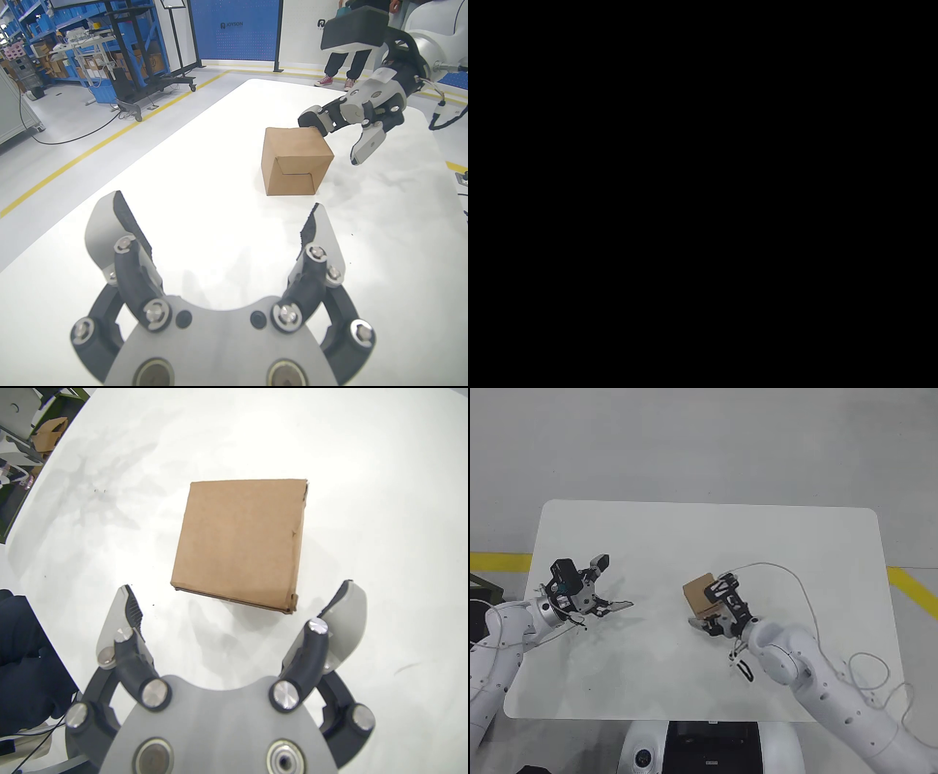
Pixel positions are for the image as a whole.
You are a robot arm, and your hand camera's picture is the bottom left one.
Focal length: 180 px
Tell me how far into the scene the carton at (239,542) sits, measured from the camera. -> 115 millimetres.
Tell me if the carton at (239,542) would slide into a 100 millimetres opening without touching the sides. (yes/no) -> Yes.
